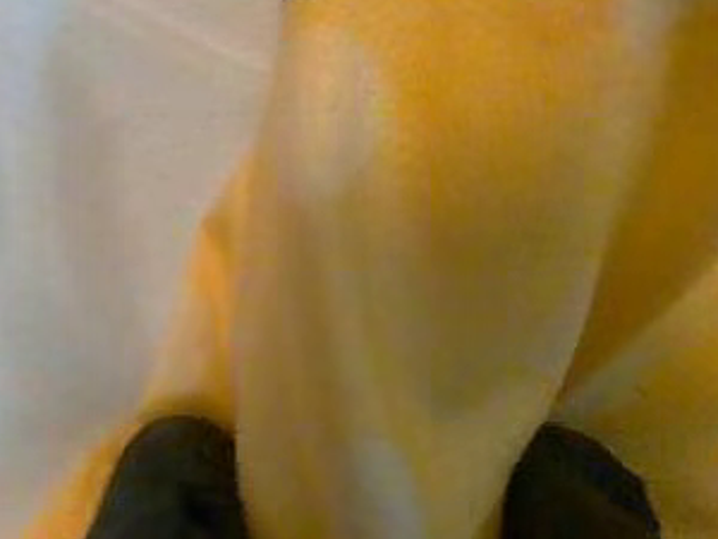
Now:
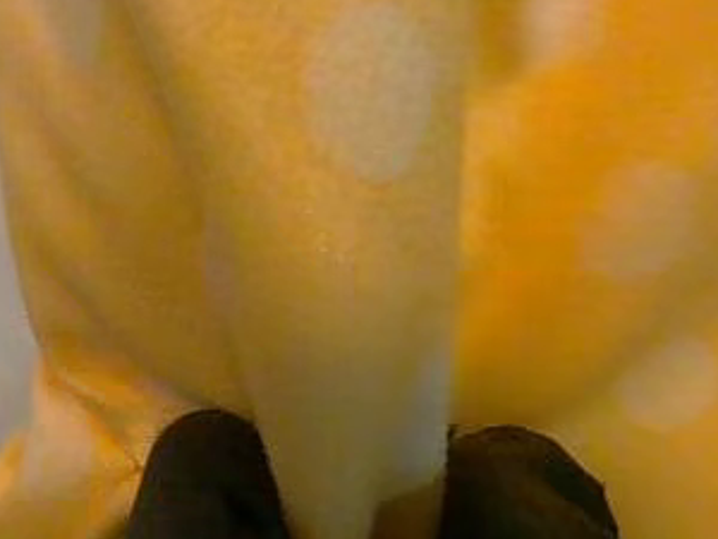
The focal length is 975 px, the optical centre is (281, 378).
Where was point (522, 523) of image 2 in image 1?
on the gripper
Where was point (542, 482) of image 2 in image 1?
on the gripper
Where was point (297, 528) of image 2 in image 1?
moved
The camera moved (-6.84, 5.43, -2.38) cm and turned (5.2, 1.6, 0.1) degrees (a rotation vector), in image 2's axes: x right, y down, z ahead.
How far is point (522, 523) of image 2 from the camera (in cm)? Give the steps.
Match in image 1: it moves with the camera, so can't triangulate
Depth ≈ 7.1 cm
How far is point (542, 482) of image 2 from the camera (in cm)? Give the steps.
Match in image 1: it moves with the camera, so can't triangulate
Depth ≈ 7.7 cm
